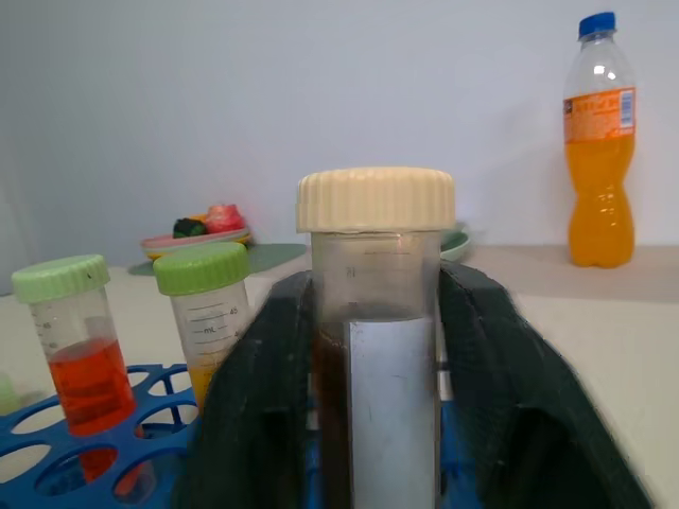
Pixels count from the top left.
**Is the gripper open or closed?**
It is closed around an object.

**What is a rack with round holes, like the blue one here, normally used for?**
It is normally used to hold tubes upright.

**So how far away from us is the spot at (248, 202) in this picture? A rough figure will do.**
792 mm

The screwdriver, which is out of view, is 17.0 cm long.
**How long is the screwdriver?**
The screwdriver is 17.0 cm long.

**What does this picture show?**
A gripper's dark fingers are around a capped plastic tube, with other tubes in a blue rack, a plate of colourful items and a bottle of orange drink on a pale table behind.

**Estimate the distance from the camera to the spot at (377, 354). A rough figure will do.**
84 mm

